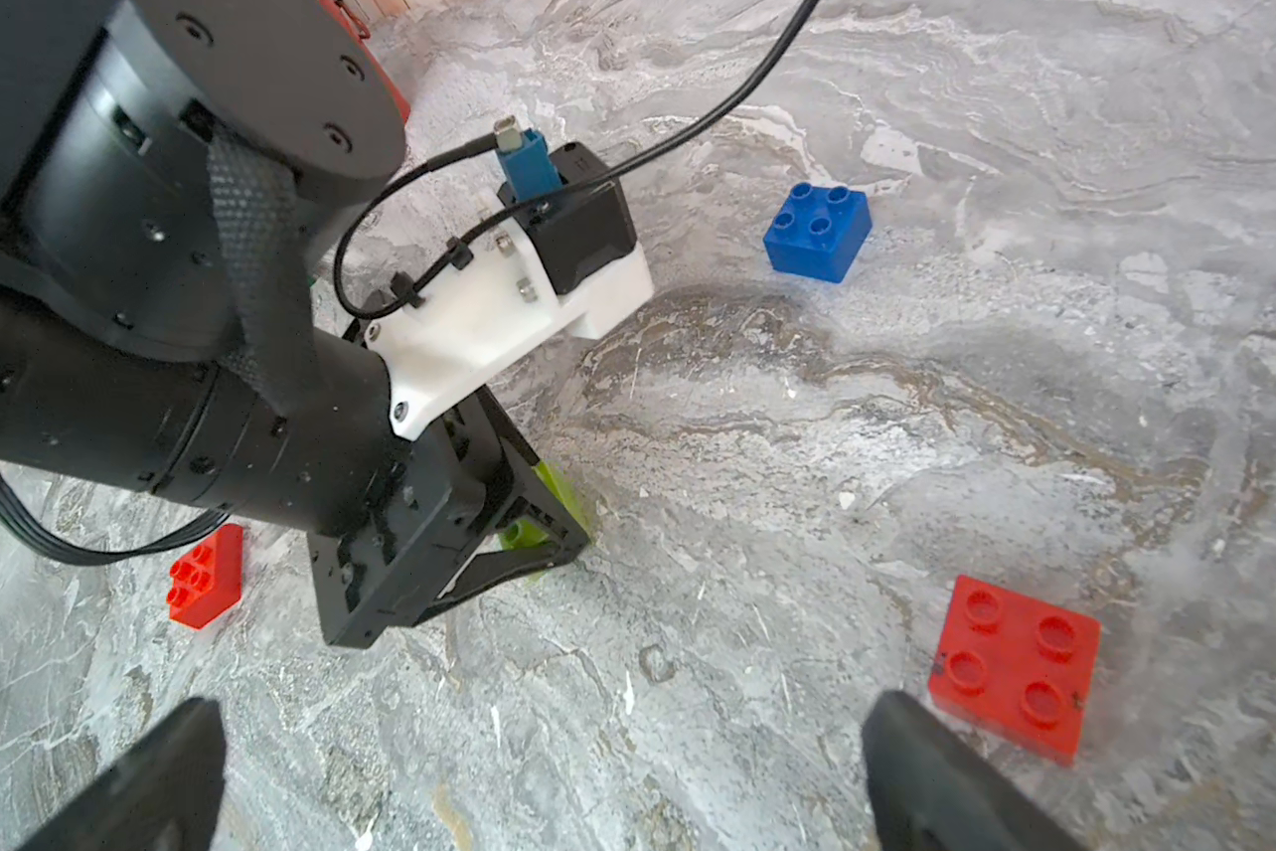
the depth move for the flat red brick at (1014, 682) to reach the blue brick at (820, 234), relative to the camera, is farther
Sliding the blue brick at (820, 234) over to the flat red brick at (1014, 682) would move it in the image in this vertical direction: down.
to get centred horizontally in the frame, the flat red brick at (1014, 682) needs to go left.
